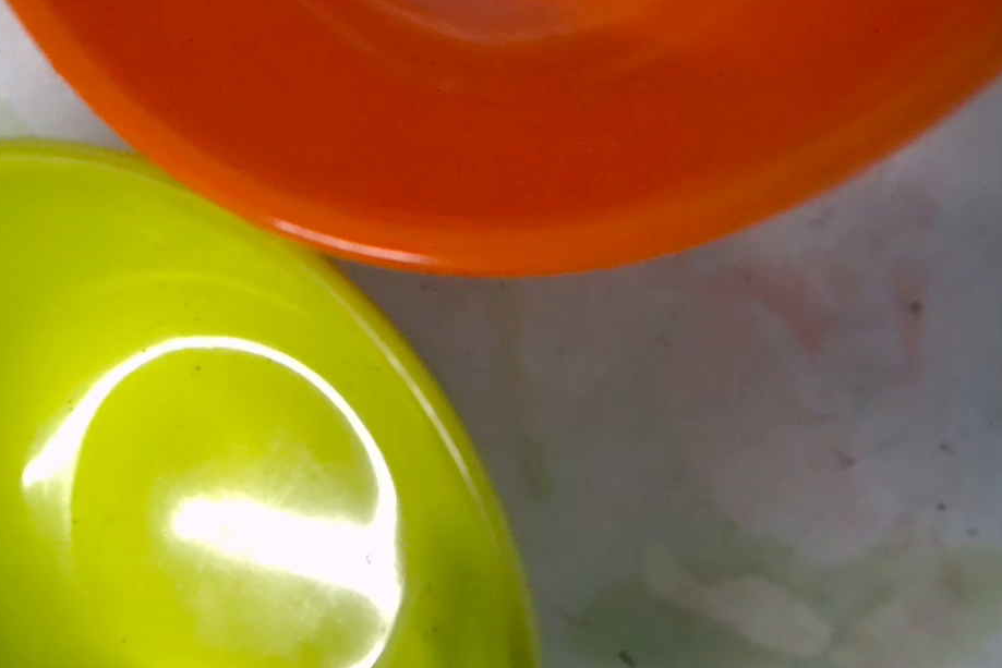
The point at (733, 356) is 0.0 cm above the table.
